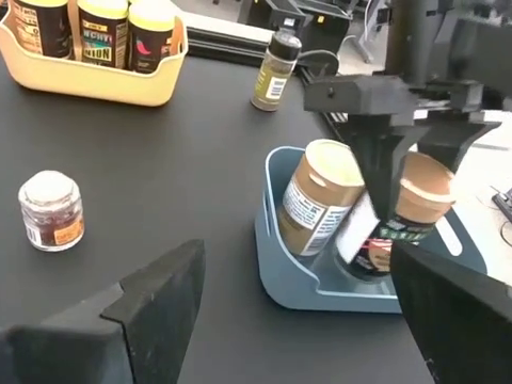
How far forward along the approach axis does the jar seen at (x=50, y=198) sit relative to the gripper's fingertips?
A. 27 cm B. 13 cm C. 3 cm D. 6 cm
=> B
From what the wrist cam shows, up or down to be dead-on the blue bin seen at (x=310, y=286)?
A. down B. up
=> A
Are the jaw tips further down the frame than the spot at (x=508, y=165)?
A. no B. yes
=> B
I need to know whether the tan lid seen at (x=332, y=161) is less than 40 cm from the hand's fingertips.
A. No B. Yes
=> B
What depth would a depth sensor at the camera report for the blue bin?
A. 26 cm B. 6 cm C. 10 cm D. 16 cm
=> A
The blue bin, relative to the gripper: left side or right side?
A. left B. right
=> B
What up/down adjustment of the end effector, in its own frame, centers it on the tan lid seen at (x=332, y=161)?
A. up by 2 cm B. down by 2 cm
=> B
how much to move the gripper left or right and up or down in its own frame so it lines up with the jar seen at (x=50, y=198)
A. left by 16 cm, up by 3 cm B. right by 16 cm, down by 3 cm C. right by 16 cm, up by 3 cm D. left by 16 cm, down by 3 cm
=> D
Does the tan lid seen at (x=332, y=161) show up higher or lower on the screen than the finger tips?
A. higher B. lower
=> A
